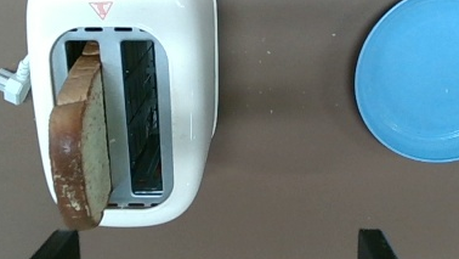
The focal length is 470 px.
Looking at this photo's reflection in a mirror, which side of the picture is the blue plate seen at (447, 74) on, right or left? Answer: left
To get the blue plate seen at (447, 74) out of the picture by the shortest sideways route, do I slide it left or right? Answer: right
